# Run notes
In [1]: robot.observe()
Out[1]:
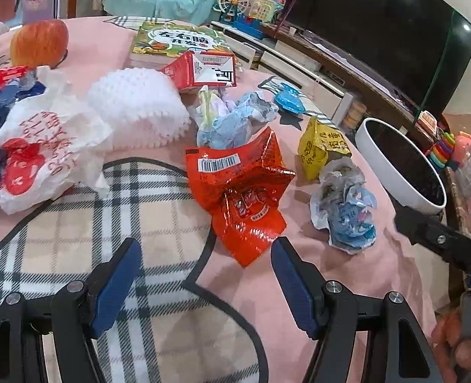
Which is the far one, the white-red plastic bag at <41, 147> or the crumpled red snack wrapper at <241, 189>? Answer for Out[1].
crumpled red snack wrapper
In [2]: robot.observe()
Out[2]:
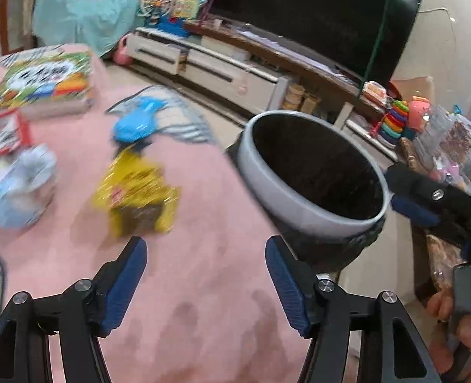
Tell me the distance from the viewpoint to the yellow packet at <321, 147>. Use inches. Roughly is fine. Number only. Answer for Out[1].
7
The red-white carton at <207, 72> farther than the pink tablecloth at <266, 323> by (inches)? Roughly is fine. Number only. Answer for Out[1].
2
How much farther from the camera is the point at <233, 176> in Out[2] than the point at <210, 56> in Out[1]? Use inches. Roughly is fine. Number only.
2
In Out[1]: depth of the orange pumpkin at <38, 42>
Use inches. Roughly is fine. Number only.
6
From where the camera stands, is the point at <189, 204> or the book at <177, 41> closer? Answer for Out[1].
point at <189, 204>
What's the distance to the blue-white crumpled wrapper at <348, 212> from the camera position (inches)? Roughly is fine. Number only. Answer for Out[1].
6
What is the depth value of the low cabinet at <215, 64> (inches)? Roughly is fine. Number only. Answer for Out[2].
47
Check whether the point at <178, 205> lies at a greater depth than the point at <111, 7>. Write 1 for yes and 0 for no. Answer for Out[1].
0
